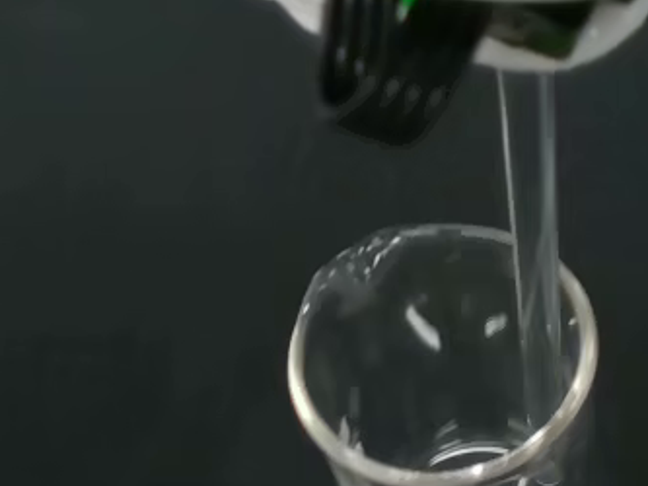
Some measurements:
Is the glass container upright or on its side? Upright
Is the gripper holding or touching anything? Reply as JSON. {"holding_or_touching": "clear, thin rod-like or tube-like object"}
In this photo, does the spot at column 532, row 257 lie less than 0.4 metres from the point the shot was taken from? True or false? true
What depth would a depth sensor at the camera report for the spot at column 228, row 354? 0.39 metres
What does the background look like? Plain, dark, nearly black surface
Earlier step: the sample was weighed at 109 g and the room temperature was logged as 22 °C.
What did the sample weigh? The sample weighed 109 g.
